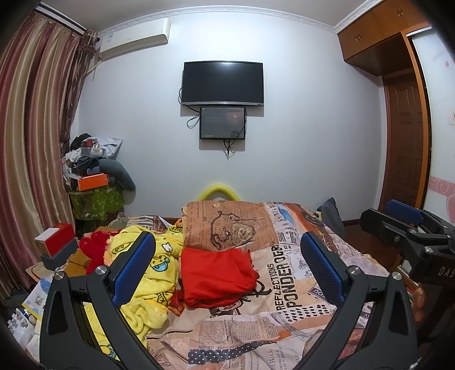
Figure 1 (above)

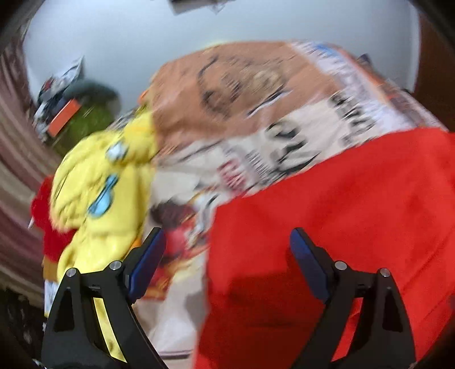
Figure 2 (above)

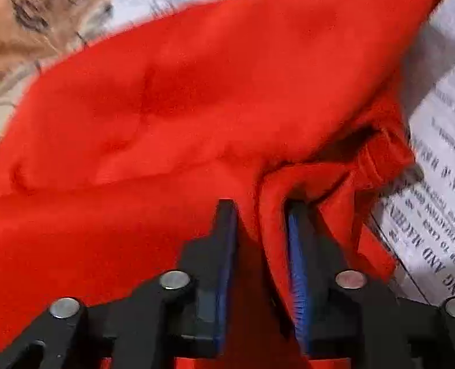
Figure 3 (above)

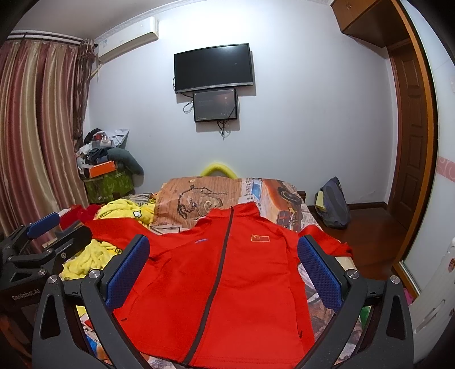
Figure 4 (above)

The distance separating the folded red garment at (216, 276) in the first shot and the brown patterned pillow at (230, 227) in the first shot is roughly 1.0ft.
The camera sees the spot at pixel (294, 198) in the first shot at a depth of 5.5ft.
